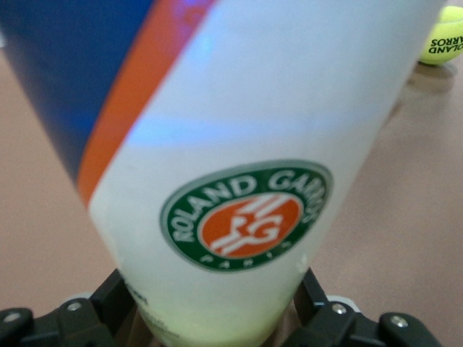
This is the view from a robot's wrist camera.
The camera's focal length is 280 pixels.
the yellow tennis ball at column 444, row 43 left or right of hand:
right
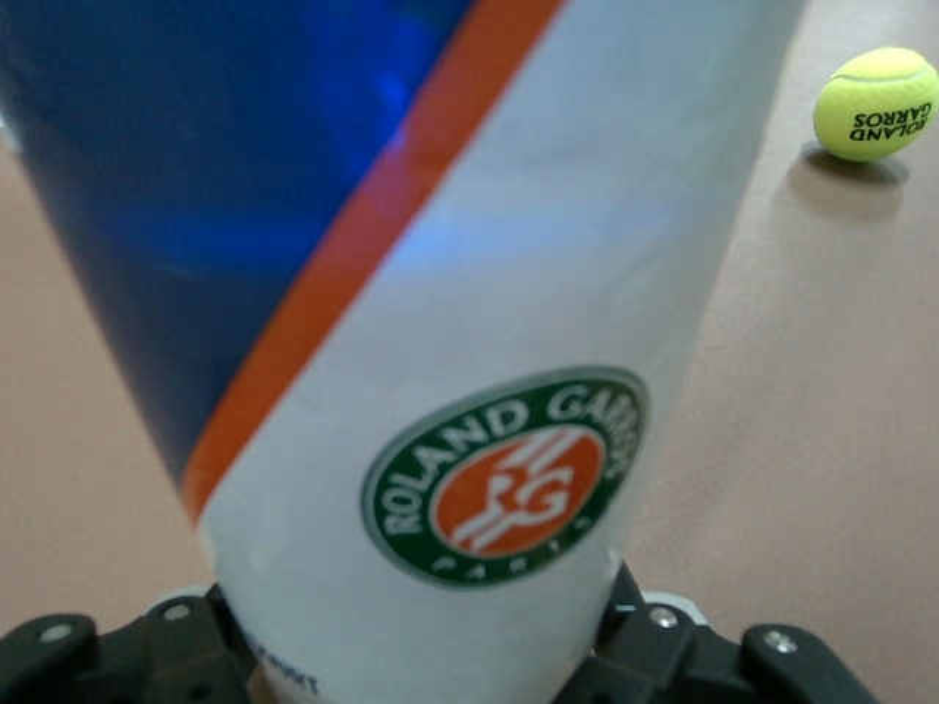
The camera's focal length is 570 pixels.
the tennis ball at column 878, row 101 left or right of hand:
right
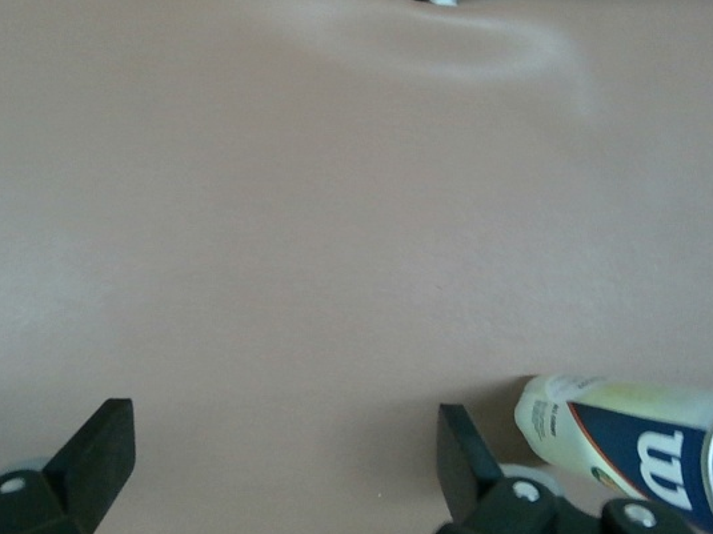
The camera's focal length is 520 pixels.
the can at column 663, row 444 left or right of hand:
right
